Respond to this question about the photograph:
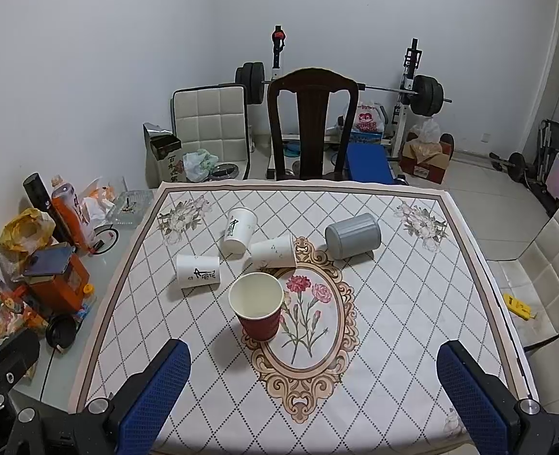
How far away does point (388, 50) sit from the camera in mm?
2001

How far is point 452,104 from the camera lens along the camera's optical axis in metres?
2.23

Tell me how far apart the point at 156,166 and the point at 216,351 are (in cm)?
102.8

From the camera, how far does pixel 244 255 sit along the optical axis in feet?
2.22

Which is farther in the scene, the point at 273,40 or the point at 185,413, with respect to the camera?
the point at 273,40

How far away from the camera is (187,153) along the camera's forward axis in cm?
158.1

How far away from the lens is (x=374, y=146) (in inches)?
82.30

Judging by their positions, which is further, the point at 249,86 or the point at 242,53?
the point at 242,53

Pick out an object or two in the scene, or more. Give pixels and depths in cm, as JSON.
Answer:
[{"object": "grey cup", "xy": [354, 235], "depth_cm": 61.1}, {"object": "red paper cup", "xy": [258, 306], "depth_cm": 46.1}, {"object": "patterned tablecloth", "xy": [388, 315], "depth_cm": 54.0}]

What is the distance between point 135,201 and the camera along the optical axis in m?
0.84

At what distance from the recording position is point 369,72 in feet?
7.03

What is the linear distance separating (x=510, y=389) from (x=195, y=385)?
1.969ft

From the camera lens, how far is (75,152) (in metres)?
0.78

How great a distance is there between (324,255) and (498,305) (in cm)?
43.2

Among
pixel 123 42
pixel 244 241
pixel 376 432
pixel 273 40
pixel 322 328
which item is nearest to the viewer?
pixel 376 432

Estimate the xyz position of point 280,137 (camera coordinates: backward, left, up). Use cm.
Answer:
(-140.4, 0.2, 43.6)

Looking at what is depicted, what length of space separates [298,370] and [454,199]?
6.958 feet

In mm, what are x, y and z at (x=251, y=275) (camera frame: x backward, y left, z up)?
(-491, 46, -79)
